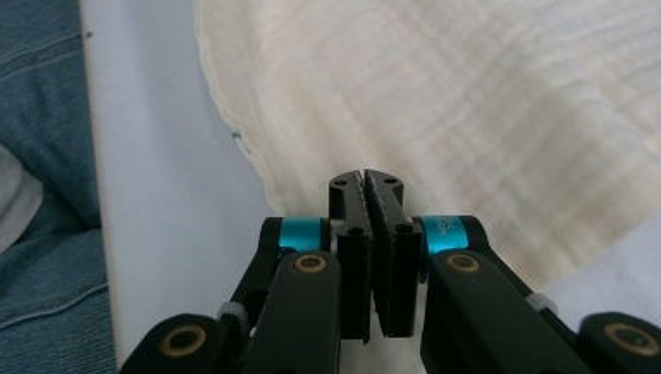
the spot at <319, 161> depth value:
12.2 cm
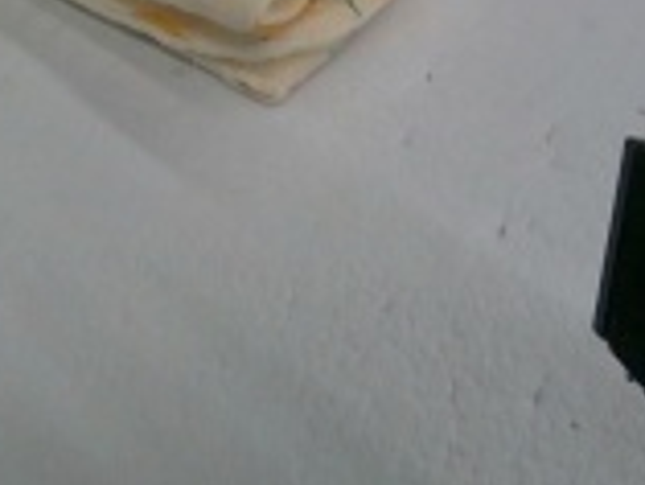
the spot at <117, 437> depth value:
15.5 cm
